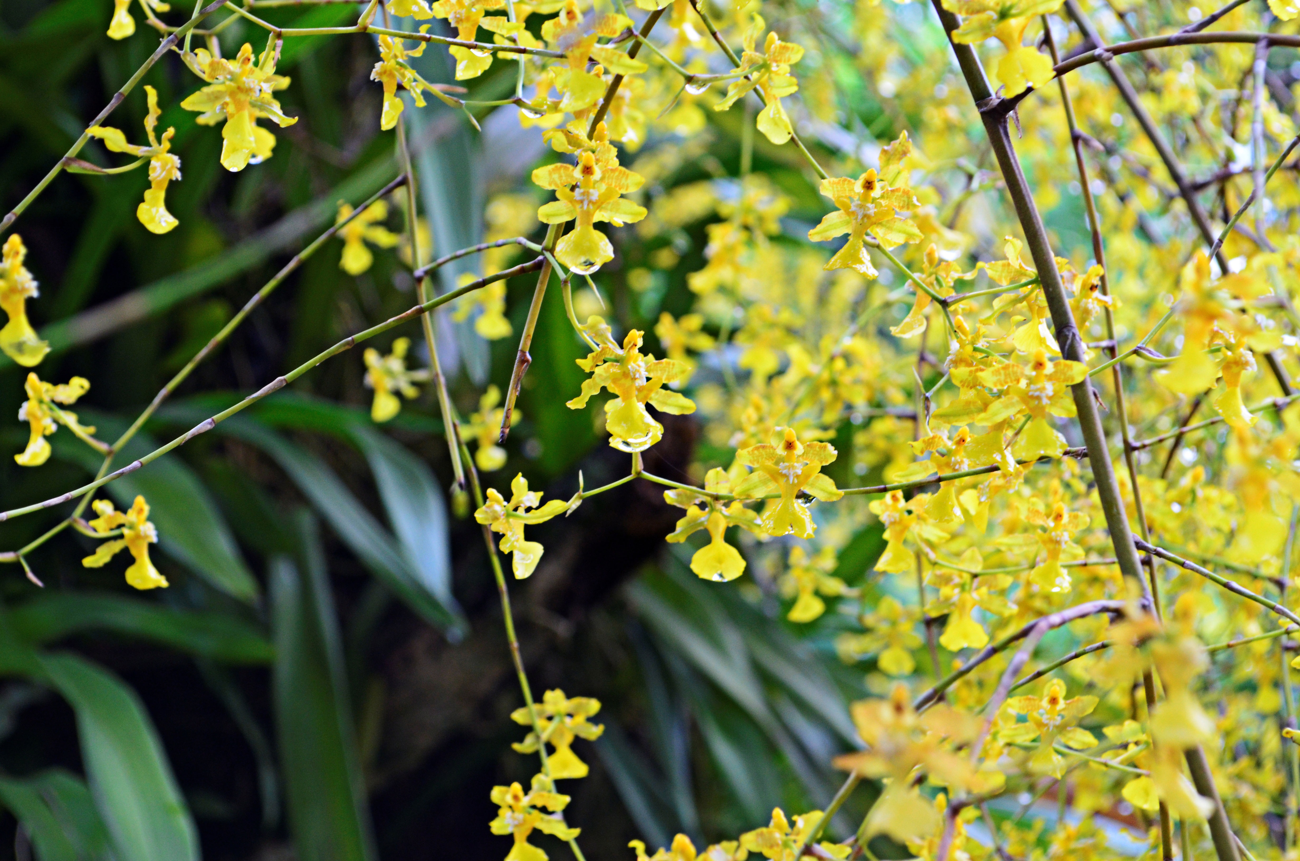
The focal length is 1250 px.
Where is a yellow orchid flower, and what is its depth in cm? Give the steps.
Location: (905, 756)
Opposite edges: (901, 842), (905, 685)
Size in pixels = √((905 − 901)² + (842 − 685)²) = 157 px
Actual size ≈ 2.5 cm
Depth = focal length × actual size / size in pixels = 1250 × 2.5 / 157 = 19.9 cm
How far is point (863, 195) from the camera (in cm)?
29.5
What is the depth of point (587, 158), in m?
0.29
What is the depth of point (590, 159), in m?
0.29
